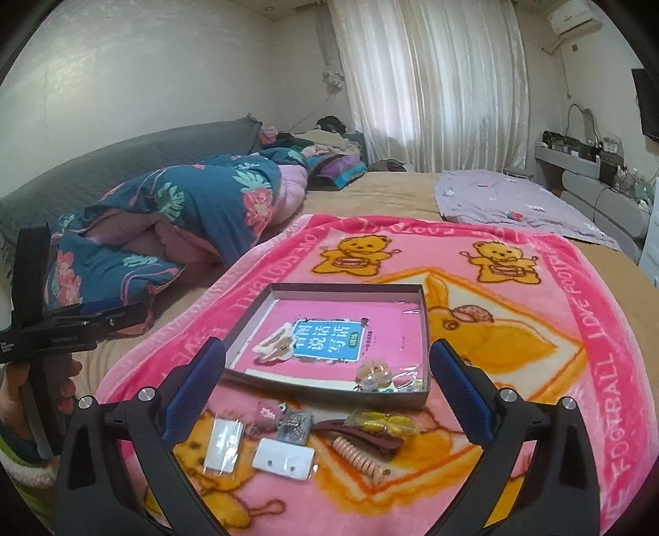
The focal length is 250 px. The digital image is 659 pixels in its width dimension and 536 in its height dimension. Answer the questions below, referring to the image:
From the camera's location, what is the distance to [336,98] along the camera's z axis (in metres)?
2.37

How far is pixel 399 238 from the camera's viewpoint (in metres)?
0.68

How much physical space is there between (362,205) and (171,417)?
3.440 feet

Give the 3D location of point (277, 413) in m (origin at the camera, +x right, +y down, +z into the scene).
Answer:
(-0.059, 0.169, 0.262)

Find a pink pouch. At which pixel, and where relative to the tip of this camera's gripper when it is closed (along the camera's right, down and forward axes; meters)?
(270, 412), offset (-0.068, 0.131, 0.131)

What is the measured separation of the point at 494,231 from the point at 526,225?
0.570 feet

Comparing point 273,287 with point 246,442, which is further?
point 273,287

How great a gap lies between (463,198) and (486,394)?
1.05 meters

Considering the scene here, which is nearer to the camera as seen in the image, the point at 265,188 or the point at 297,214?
the point at 265,188

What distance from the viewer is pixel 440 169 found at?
2.35 meters

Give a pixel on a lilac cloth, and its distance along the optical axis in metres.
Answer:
(519, 205), 0.793 metres

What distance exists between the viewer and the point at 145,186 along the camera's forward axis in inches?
19.48

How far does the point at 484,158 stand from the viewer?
7.023 feet

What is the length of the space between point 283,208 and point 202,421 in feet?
2.47

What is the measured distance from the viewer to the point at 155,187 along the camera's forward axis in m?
0.50

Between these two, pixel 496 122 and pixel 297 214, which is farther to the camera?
pixel 496 122

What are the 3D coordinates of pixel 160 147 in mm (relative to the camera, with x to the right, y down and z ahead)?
(-1019, -750, 1157)

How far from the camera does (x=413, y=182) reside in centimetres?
132.4

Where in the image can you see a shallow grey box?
[346,390]

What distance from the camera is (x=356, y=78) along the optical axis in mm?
2145

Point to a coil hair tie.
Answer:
(363,456)
